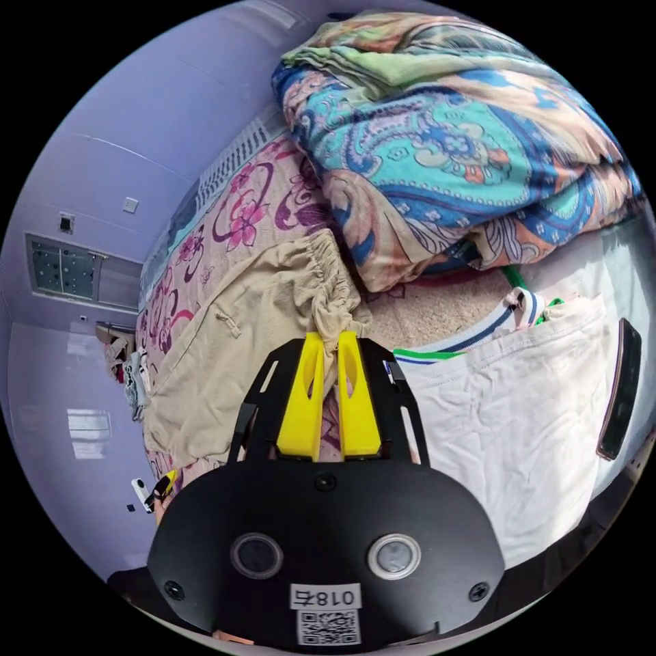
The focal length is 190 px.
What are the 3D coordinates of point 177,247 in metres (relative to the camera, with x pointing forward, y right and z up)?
(0.661, -0.698, 0.399)

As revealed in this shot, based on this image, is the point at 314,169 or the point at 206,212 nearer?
the point at 314,169

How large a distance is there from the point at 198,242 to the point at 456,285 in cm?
74.9

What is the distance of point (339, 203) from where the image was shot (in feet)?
0.61

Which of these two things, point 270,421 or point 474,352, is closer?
point 270,421

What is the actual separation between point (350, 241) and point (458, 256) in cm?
11.2

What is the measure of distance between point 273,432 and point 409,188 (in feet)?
0.58

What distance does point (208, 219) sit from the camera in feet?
1.75

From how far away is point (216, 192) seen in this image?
22.35 inches

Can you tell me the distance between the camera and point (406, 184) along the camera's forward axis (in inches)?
4.62

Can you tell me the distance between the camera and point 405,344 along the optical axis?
0.706 ft

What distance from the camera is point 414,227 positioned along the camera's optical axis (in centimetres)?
12.8

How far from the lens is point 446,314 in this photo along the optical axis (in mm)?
193

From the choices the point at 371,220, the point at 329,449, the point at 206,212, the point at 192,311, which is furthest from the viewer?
the point at 206,212

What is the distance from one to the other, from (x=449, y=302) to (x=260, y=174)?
0.55 m

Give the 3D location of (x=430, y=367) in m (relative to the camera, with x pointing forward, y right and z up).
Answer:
(0.173, 0.098, -0.032)

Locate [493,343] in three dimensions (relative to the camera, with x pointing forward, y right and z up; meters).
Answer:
(0.146, 0.156, -0.008)

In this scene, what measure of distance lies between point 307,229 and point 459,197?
248mm

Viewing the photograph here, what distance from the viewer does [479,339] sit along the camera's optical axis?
169 mm

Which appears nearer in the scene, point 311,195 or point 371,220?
point 371,220

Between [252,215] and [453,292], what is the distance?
17.18 inches

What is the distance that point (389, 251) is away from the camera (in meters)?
0.15

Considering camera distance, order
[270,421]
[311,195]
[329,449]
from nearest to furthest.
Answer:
[270,421], [329,449], [311,195]
